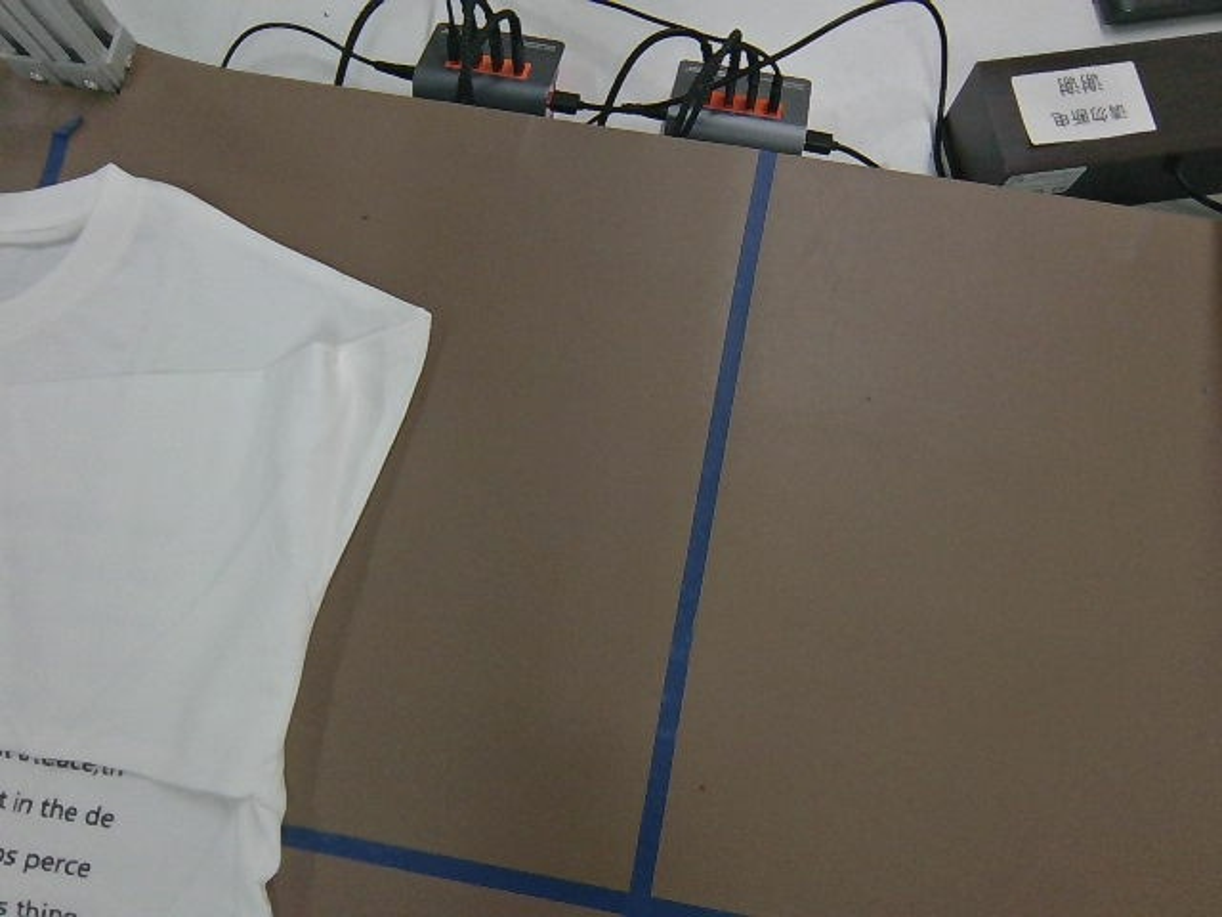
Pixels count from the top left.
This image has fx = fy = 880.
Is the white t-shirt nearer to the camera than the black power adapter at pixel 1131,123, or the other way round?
the white t-shirt

